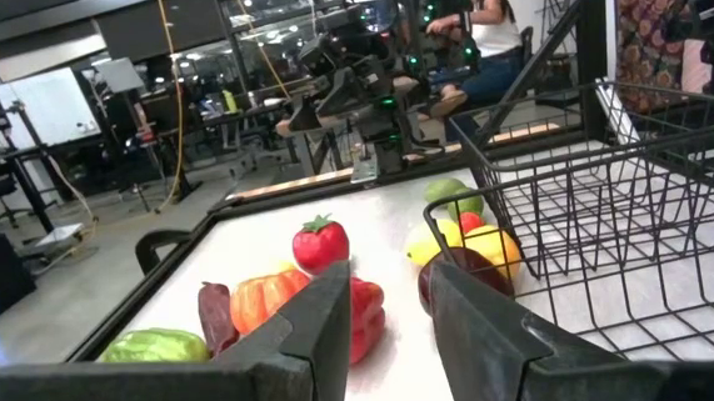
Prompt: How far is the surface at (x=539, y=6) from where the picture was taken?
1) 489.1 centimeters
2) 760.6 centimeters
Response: 1)

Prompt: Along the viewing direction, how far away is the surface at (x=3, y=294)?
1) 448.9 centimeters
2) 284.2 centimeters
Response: 2)

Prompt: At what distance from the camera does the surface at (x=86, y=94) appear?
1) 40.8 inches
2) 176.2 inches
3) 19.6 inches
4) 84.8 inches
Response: 2)

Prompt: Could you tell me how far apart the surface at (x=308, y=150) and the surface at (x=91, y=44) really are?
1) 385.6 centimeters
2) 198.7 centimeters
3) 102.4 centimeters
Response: 1)

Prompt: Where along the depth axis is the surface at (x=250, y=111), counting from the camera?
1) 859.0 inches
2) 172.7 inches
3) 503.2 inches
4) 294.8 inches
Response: 2)

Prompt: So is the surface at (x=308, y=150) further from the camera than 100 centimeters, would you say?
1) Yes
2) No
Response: 1)

